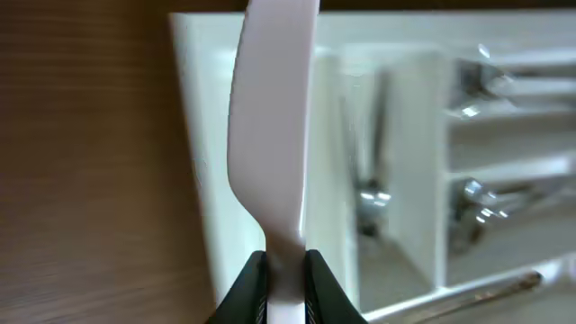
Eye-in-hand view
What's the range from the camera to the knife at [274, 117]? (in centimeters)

8.1 cm

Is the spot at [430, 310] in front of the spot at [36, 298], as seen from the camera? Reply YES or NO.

NO

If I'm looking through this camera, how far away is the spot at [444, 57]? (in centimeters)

21.4 cm

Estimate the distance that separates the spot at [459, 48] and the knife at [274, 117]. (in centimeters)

20.0 cm

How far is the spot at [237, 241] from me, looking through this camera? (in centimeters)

19.7 cm

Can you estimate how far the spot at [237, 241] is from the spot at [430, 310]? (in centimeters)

23.5 cm

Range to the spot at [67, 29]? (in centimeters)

18.7 cm

